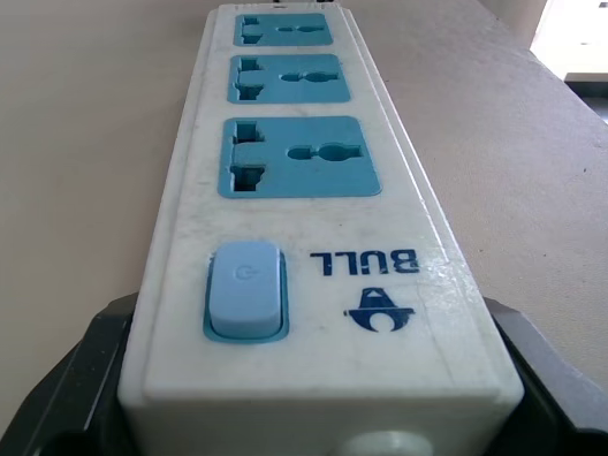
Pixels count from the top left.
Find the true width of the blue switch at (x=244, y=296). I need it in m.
0.011
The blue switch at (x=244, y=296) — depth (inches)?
2.7
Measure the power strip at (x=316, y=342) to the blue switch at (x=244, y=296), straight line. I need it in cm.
1.3
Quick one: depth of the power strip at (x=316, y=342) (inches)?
2.6
